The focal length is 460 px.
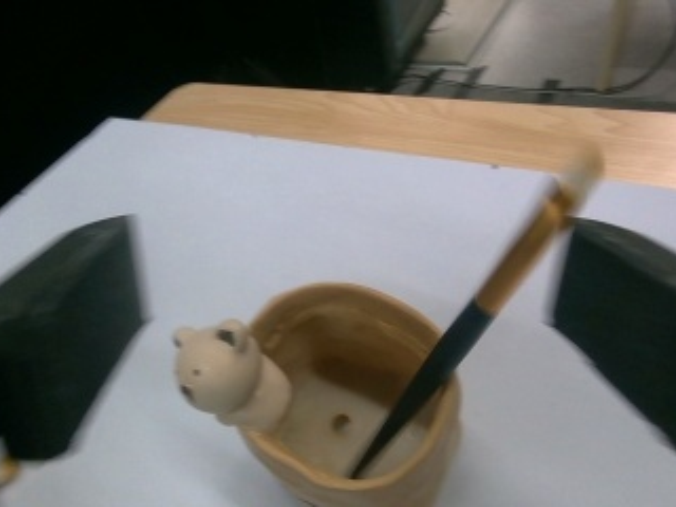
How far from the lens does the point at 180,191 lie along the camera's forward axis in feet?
1.197

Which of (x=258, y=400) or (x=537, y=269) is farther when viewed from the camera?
(x=537, y=269)

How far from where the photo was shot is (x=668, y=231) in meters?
0.241

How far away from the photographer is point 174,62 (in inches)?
50.64

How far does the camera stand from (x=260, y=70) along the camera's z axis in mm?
1500

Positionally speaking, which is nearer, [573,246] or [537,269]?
[573,246]

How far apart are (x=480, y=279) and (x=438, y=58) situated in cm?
173.8

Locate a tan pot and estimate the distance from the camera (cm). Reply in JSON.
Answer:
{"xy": [355, 421], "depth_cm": 20.5}

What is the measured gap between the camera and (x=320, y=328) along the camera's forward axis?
0.185m

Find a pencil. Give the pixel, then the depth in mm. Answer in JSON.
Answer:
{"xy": [465, 326], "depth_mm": 120}

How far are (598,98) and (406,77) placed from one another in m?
0.658

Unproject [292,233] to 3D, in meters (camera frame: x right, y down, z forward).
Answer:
(-0.030, -0.013, 0.304)

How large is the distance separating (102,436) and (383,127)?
30.1 cm

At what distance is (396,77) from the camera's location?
1.701 m

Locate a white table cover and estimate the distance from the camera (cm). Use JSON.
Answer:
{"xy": [298, 199], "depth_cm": 32.4}

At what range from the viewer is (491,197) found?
284mm

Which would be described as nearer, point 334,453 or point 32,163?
point 334,453

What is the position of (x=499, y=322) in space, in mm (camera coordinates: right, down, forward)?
(80, 34, 229)

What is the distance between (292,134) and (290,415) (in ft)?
0.903

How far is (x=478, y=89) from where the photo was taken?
1.573 metres
